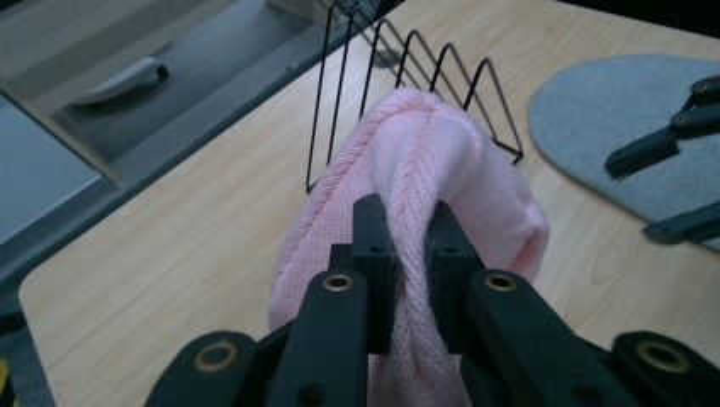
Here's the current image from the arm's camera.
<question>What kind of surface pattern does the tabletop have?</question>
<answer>It has a light wood-grain pattern.</answer>
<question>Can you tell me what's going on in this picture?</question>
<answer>A black robotic gripper is pinching a pink knitted item above a light wood table, with a black wire rack behind it and a grey mat with part of another black gripper off to the right.</answer>
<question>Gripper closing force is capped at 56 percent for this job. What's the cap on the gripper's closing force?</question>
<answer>The closing force is capped at 56 percent.</answer>
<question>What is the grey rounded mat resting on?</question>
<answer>The grey mat is resting on the table.</answer>
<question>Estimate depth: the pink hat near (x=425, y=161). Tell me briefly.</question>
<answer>Roughly 9.7 cm.</answer>
